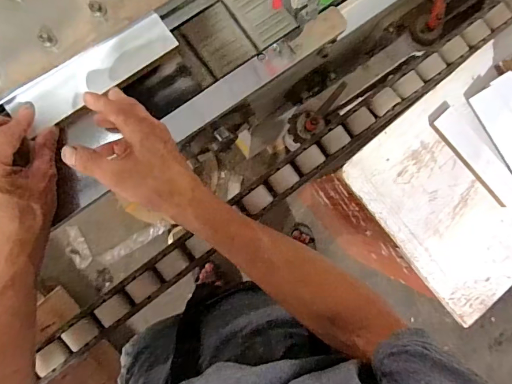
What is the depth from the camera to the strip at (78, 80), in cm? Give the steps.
Edge pixels: (11, 114), (164, 23)
Actual size across the line of sight: about 19.7 cm
Apparent size = sqrt((164 - 11)^2 + (114 - 23)^2) = 178 px
Focal length: about 370 px
Depth = focal length * actual size / apparent size = 370 * 19.7 / 178 = 40.9 cm
